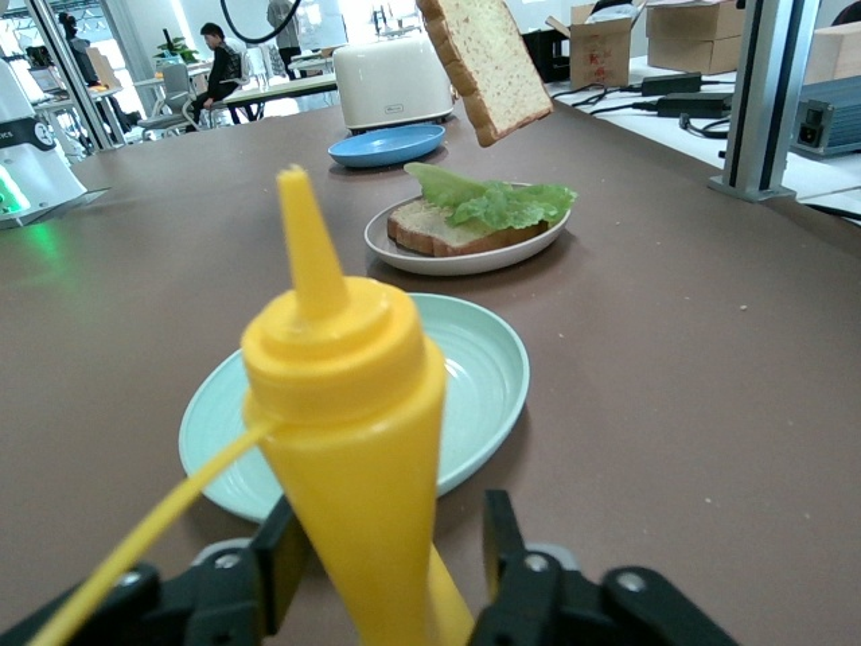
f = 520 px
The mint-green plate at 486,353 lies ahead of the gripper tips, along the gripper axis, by 16.7 cm.
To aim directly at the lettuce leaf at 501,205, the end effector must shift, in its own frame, up.
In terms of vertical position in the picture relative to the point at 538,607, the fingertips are further up.
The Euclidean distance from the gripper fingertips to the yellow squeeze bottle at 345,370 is 8.9 cm.
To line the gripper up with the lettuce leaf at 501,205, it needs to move 7.4 cm to the right.
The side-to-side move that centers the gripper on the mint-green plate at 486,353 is 4.5 cm to the right.
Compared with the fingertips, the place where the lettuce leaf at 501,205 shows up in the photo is higher.
